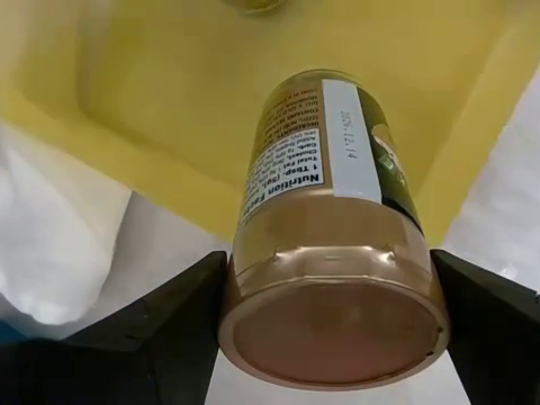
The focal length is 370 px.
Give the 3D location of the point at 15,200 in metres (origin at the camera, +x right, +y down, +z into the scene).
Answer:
(-0.149, -0.001, 0.226)

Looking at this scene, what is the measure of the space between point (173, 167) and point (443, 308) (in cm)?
20.2

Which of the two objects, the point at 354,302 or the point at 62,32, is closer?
the point at 354,302

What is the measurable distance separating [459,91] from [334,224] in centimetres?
16.1

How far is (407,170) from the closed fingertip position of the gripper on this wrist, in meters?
0.125

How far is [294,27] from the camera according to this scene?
0.222 m

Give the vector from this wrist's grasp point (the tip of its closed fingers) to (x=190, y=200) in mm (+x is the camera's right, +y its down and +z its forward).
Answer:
(-64, -20, 107)

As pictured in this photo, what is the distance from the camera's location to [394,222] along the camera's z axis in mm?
87

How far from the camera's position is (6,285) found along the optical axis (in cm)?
24.6

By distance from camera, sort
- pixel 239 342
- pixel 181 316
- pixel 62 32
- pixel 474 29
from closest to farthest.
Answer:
pixel 181 316 < pixel 239 342 < pixel 474 29 < pixel 62 32

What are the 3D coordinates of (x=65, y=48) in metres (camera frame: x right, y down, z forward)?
(-0.131, -0.098, 0.245)

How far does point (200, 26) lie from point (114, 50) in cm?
6.6

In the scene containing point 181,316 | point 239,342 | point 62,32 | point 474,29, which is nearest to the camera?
point 181,316

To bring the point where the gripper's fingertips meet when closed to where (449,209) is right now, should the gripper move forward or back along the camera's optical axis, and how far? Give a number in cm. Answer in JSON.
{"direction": "forward", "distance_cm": 8.4}

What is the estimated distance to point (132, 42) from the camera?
25.4 cm

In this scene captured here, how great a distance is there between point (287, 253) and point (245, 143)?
16.4cm

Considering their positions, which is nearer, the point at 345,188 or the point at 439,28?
the point at 345,188

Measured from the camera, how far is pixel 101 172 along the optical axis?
0.702 ft

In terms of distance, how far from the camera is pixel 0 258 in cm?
24.4

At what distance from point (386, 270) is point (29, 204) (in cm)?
22.0

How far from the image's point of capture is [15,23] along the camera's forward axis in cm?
21.1

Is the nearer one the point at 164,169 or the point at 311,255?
the point at 311,255

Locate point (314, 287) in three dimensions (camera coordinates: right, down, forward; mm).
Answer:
(10, 18, 78)

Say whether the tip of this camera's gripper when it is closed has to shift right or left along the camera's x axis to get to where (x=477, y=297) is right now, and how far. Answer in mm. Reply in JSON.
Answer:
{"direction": "right", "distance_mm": 26}

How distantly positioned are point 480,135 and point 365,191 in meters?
0.142

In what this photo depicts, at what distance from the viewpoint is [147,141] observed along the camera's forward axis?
10.08 inches

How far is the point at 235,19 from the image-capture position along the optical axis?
0.762 ft
